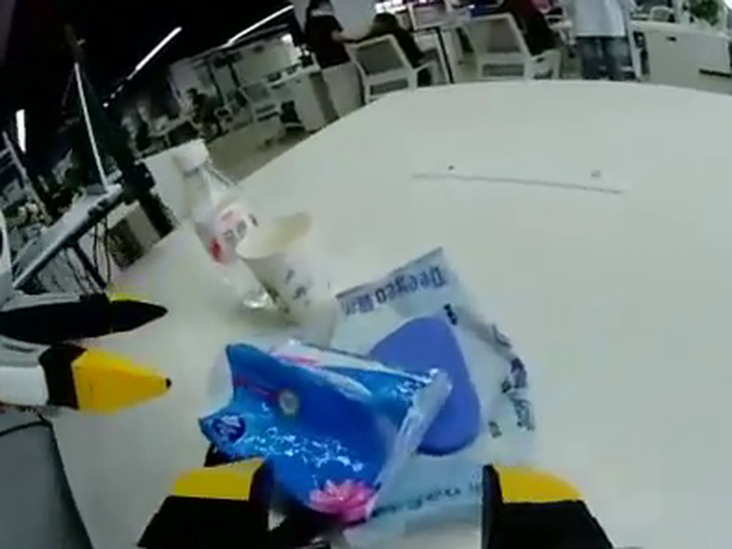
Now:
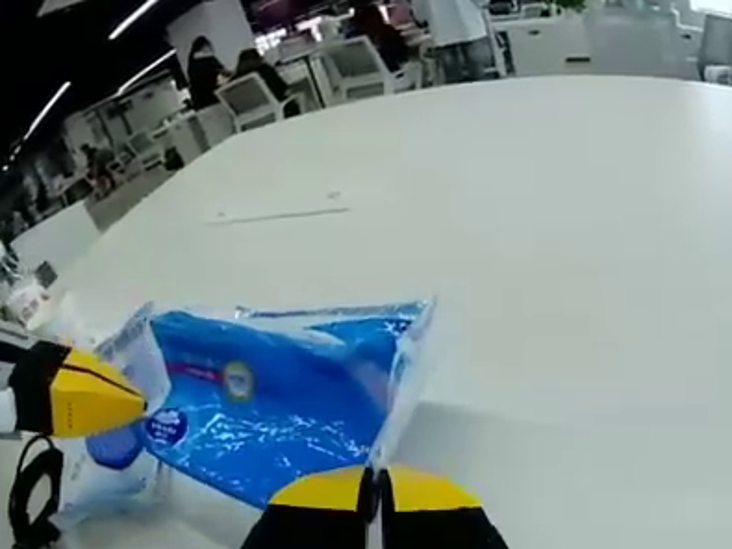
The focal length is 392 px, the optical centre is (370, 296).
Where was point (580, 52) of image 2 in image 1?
[713, 66]
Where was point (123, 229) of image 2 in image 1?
[292, 166]
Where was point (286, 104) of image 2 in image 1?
[419, 72]
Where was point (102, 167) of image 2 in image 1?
[210, 113]
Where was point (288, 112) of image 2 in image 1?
[421, 80]
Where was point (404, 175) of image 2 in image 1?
[659, 169]
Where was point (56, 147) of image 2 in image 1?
[160, 90]
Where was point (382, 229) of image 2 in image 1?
[671, 220]
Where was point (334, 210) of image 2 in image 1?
[606, 189]
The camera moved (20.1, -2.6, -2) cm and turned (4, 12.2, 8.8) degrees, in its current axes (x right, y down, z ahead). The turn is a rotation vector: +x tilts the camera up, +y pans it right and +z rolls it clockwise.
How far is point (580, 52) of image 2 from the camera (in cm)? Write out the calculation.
Match in image 1: (713, 66)
Lens distortion: too large to triangulate
Estimated depth ~ 210.0 cm
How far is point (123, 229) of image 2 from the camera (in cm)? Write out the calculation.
Match in image 1: (292, 166)
Lens distortion: too large to triangulate
Estimated depth ~ 74.7 cm
